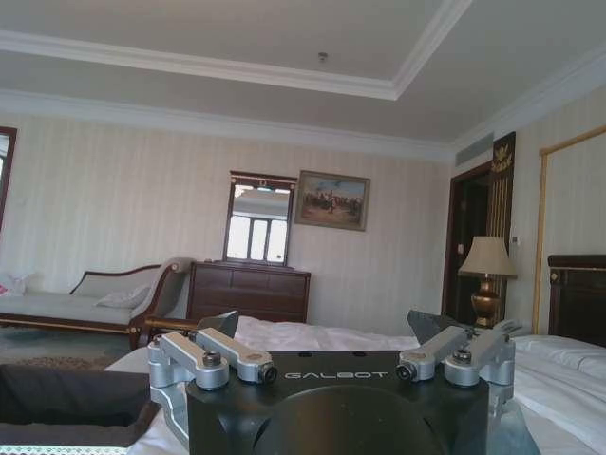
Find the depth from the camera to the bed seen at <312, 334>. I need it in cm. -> approximately 190.0cm
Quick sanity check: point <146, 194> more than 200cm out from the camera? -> yes
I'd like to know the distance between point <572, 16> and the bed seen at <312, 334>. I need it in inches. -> approximately 91.1in
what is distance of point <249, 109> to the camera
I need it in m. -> approximately 3.905m
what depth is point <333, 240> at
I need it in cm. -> approximately 422.4cm
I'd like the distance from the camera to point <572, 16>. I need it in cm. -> approximately 214.2cm
